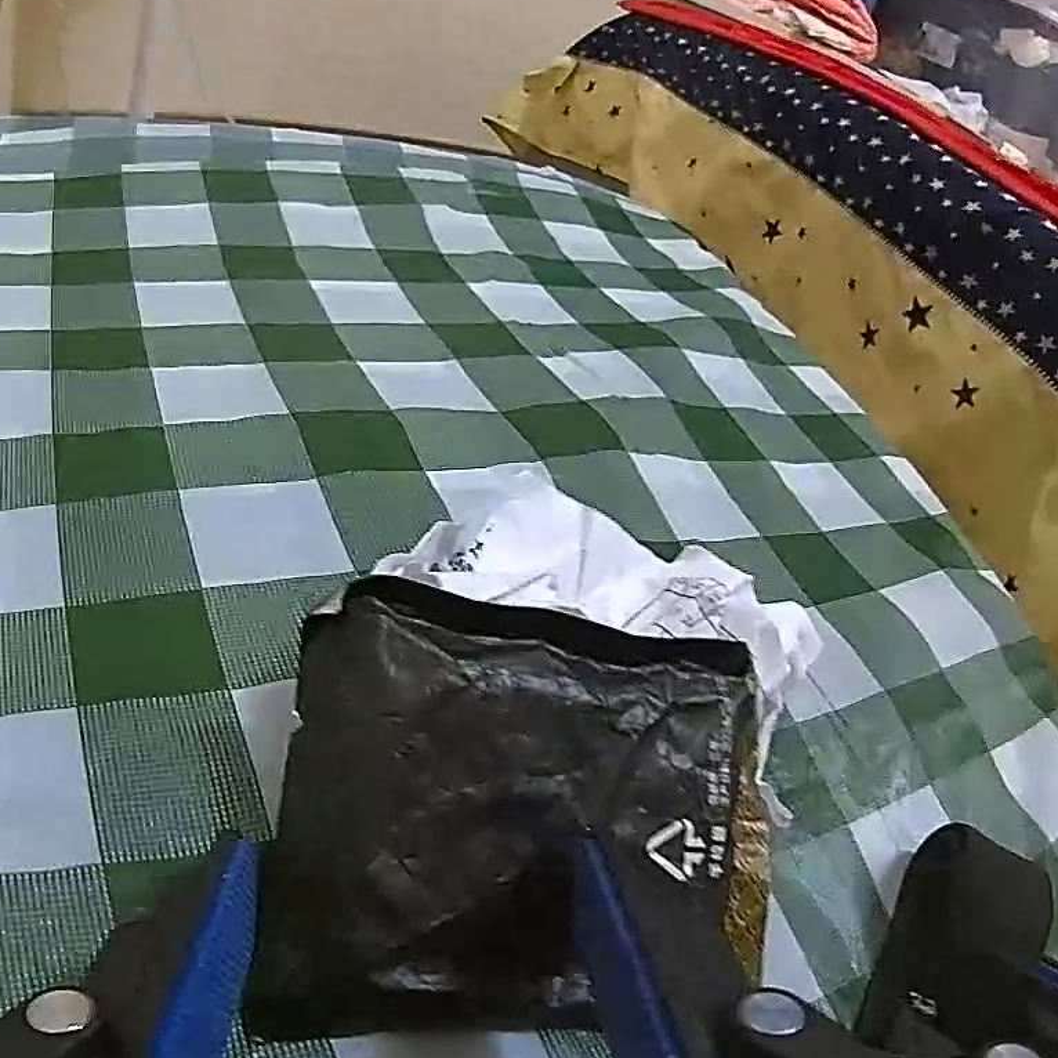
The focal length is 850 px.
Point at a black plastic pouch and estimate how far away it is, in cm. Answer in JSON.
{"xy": [462, 736], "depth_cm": 12.2}
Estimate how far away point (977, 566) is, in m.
0.241
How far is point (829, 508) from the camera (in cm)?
24.2
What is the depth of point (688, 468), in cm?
23.6
